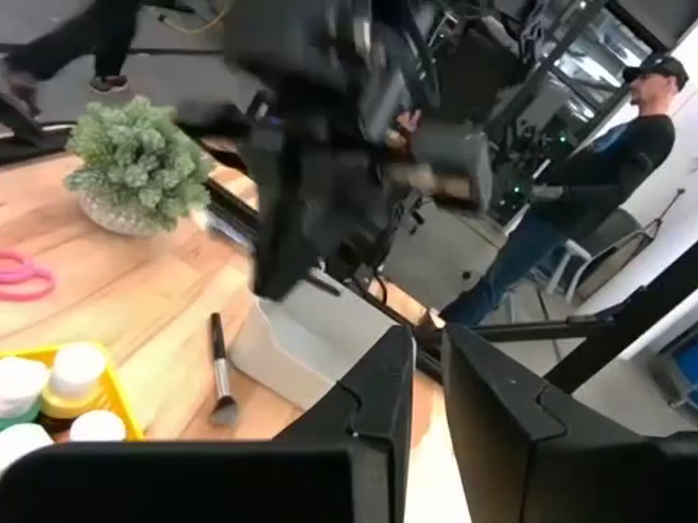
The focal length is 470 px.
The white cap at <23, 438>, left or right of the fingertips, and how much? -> left: 19.5 cm
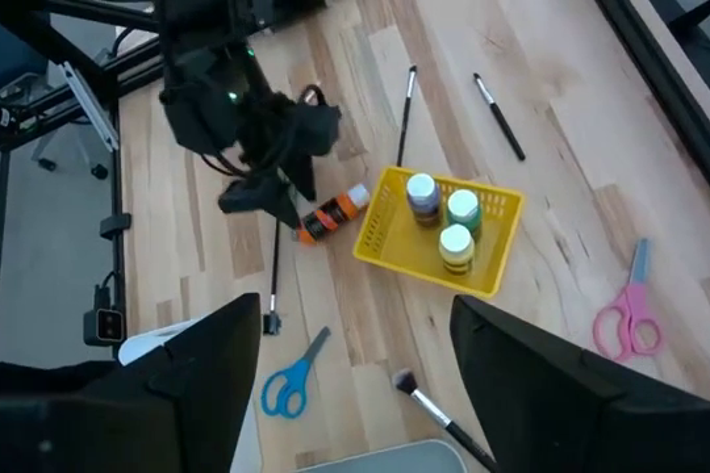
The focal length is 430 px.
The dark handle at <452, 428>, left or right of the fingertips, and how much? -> right: 12.7 cm
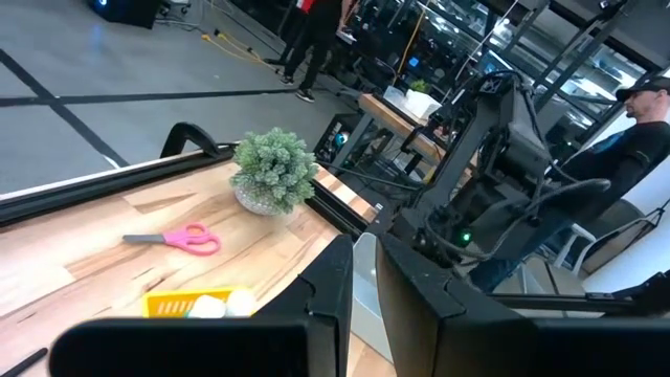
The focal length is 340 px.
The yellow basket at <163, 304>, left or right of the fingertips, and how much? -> left: 18.1 cm
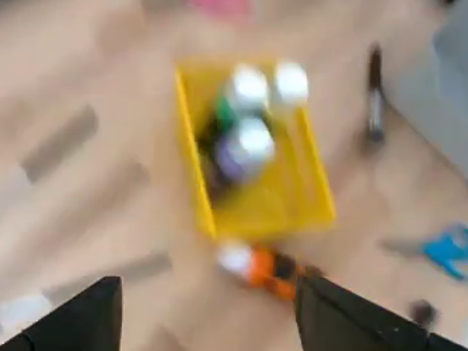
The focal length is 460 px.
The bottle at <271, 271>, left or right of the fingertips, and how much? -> right: 6.7 cm
